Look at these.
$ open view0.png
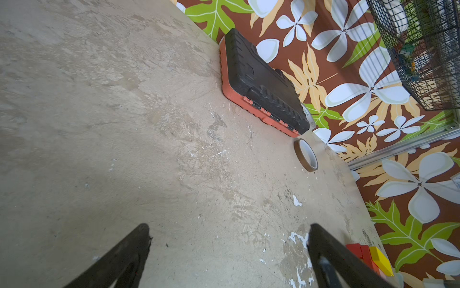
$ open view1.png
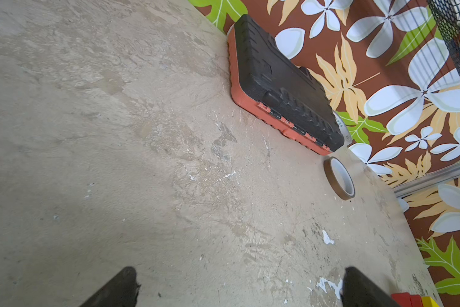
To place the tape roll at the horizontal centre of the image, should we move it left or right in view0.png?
left
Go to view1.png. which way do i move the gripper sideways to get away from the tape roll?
left
